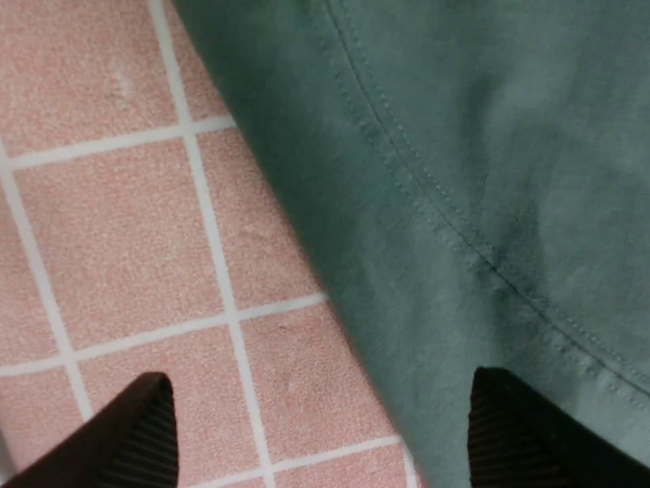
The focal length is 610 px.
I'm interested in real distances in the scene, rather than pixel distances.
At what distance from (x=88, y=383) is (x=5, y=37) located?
0.08m

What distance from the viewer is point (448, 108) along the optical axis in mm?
141

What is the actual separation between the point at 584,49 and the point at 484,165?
3.3cm

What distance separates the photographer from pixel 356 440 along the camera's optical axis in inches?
6.68

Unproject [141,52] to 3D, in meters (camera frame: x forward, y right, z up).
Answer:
(0.130, -0.039, 0.040)

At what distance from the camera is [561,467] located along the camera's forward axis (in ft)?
0.27

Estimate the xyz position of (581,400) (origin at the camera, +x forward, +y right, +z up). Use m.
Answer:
(0.171, 0.070, -0.043)

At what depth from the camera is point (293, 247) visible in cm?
15.0

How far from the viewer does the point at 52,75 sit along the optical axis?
12.8 centimetres

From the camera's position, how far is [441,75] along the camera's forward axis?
0.452ft

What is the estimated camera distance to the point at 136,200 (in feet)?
0.46

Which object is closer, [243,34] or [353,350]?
[243,34]

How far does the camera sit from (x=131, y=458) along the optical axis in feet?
0.30

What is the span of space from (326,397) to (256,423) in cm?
2.0

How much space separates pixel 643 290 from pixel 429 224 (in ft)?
0.20

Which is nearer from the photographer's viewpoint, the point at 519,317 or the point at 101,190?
the point at 101,190

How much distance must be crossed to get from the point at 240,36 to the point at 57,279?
2.71 inches

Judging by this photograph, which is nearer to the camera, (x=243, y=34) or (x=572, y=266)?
(x=243, y=34)

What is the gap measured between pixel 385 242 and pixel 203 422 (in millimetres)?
67

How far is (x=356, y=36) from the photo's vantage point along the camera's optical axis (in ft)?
0.43

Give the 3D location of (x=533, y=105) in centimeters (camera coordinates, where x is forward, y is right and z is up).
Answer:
(14.4, 4.8, 3.2)
